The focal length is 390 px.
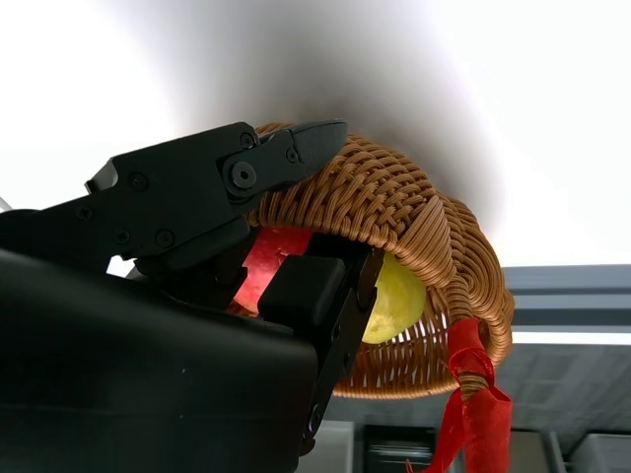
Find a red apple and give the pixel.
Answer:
(271,257)

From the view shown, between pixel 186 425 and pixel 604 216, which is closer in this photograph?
pixel 186 425

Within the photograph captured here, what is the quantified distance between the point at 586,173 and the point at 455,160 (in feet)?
0.25

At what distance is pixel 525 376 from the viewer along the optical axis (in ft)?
5.61

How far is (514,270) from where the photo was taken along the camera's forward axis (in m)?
0.31

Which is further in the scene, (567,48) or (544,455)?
(544,455)

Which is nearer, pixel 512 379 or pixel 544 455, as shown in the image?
pixel 512 379

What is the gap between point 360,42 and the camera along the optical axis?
0.606 ft

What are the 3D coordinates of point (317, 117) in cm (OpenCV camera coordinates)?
(0.0, -6.9, 22.0)

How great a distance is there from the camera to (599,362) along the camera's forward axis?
1533 mm

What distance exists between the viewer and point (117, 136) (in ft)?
0.81

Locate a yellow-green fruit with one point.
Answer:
(394, 295)

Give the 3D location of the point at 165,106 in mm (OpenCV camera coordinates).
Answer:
(-89, -77, 225)

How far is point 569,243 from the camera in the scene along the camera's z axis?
275 millimetres

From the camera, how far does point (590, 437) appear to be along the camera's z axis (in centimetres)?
214.8

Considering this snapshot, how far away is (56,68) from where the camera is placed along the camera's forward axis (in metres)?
0.21

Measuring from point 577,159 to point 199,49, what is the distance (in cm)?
21.6

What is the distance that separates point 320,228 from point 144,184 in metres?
0.08

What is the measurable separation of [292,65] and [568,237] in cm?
22.0
